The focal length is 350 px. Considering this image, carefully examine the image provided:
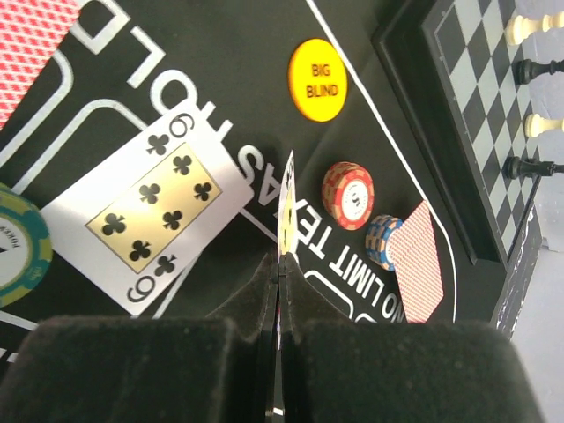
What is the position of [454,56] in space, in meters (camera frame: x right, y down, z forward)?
(0.128, -0.117, 0.254)

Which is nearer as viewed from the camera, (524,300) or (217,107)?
(217,107)

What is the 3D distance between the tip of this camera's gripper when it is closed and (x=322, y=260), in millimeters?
99

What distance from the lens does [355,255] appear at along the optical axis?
0.267m

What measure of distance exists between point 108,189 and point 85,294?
46 mm

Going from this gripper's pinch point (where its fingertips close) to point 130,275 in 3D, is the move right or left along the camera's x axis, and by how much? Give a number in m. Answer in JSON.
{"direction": "left", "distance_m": 0.068}

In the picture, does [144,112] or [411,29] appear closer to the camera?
[144,112]

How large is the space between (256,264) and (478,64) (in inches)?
9.70

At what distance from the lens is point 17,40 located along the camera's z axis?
0.121m

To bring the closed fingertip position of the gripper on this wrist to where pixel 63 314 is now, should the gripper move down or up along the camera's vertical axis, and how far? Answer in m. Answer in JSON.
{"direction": "down", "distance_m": 0.021}

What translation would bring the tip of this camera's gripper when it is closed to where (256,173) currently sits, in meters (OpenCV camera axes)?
(-0.013, -0.043, 0.047)

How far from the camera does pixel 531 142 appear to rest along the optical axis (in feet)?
1.318

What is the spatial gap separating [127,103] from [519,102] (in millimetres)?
384

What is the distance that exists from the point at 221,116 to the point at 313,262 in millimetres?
115

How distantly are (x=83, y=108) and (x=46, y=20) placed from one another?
1.25 inches

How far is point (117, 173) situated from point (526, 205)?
0.464 meters

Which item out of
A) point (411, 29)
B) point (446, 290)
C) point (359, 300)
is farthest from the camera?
point (446, 290)

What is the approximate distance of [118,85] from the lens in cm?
14.4

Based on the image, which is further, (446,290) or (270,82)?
(446,290)

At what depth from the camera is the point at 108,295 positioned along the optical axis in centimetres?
15.2

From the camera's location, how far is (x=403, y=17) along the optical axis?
0.807ft

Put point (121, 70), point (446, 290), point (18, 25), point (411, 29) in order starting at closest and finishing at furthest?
1. point (18, 25)
2. point (121, 70)
3. point (411, 29)
4. point (446, 290)

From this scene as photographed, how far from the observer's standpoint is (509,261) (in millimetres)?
402

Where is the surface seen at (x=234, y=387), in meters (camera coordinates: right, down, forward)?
(-0.006, 0.021, 0.041)

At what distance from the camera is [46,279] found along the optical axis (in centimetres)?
13.6

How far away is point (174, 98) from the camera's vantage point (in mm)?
160

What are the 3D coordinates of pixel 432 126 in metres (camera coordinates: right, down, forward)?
(0.125, -0.074, 0.286)
